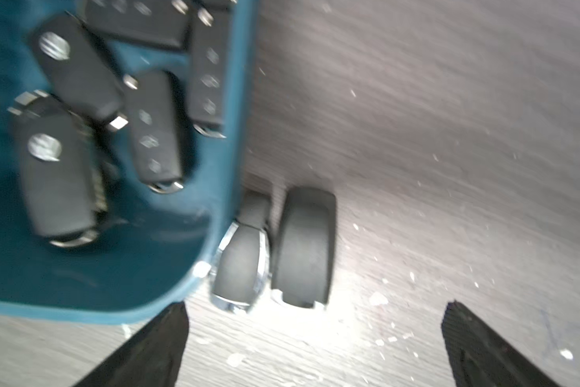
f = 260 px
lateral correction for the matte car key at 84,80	left
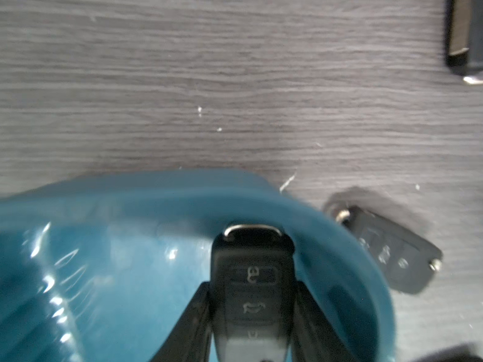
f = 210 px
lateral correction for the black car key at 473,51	right
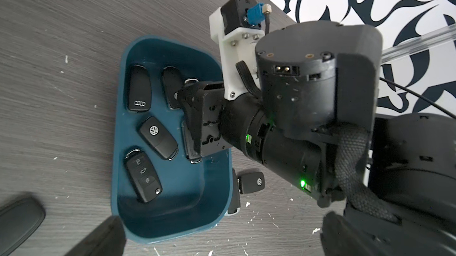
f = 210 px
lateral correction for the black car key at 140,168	left
